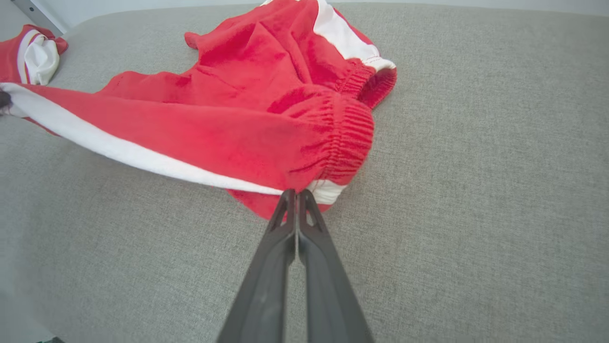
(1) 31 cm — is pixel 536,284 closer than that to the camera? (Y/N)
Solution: Y
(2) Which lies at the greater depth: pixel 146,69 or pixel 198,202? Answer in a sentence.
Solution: In this photo, of pixel 146,69 and pixel 198,202, the more distant one is pixel 146,69.
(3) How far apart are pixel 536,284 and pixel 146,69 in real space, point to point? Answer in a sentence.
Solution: Measured in 3D, the distance from pixel 536,284 to pixel 146,69 is 40.0 cm.
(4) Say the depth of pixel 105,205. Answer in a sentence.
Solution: The z-distance from the camera to pixel 105,205 is 20.1 cm.
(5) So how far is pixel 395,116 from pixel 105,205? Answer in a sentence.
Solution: The direct distance between pixel 395,116 and pixel 105,205 works out to 25.9 cm.
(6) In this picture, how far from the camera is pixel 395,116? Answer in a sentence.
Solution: From the look of it, pixel 395,116 is 18.7 cm from the camera.
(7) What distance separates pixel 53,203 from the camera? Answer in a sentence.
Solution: In this image, the depth of pixel 53,203 is roughly 21.6 cm.
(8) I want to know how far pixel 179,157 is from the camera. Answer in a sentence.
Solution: In this image, the depth of pixel 179,157 is roughly 13.8 cm.
